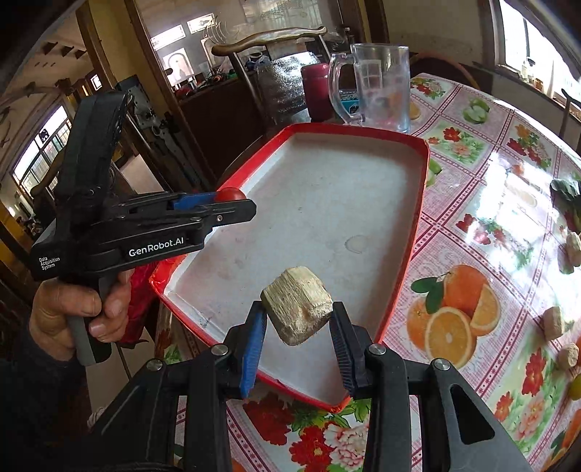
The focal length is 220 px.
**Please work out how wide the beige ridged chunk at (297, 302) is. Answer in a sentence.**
Measured across, the beige ridged chunk at (297, 302) comes to 3.2 centimeters.

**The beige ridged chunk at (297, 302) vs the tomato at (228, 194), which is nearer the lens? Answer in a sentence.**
Of the beige ridged chunk at (297, 302) and the tomato at (228, 194), the shallower in depth is the beige ridged chunk.

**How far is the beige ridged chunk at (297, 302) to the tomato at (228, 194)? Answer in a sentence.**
The distance from the beige ridged chunk at (297, 302) to the tomato at (228, 194) is 12.1 centimeters.

